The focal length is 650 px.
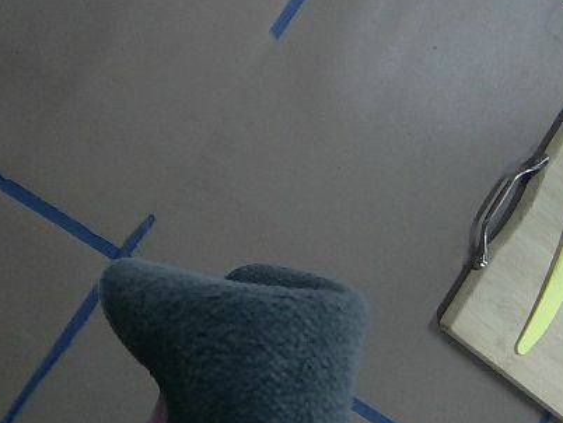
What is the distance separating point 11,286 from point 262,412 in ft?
1.205

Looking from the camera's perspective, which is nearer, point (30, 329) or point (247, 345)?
point (247, 345)

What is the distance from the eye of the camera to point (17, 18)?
44.0cm

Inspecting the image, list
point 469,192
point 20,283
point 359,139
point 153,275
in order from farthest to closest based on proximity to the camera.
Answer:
point 469,192 → point 359,139 → point 20,283 → point 153,275

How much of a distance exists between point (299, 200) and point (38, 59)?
221 millimetres

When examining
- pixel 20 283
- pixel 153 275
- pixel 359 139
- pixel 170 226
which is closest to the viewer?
pixel 153 275

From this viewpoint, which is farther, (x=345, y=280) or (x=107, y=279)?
(x=345, y=280)

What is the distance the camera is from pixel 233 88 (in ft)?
1.621

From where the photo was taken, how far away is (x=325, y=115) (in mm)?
520

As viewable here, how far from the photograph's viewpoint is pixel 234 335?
5.50 inches

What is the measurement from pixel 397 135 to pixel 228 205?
154 mm

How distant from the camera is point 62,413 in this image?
0.466m

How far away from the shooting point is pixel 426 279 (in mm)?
559

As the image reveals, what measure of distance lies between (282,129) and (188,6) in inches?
4.65

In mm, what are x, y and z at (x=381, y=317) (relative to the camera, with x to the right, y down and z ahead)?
(82, 86, 547)

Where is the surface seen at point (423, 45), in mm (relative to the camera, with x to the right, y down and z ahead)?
(119, -139, 546)

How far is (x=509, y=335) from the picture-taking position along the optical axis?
570 mm

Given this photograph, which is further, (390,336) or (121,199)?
(390,336)

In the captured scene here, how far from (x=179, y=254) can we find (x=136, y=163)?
7.5 centimetres

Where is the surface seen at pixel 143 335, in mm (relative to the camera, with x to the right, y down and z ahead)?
(-33, 30, 157)

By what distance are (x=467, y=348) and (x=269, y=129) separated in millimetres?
253

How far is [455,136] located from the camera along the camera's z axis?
1.839 feet

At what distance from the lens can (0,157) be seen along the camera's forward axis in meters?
0.442
